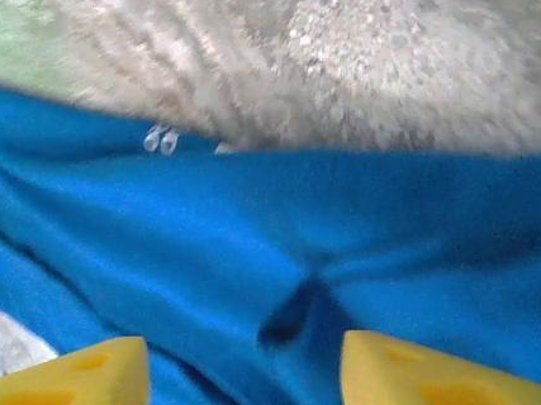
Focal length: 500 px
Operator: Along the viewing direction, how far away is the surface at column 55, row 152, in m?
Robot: 0.23 m.
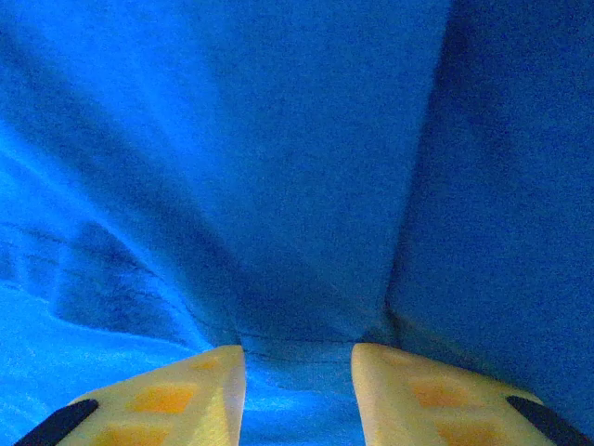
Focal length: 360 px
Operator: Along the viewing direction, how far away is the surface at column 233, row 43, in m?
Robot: 0.06 m.
